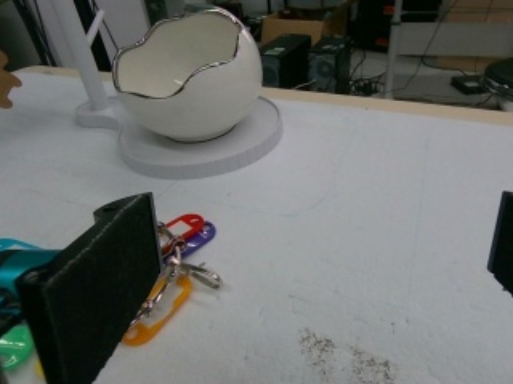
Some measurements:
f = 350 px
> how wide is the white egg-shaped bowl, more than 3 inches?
Yep
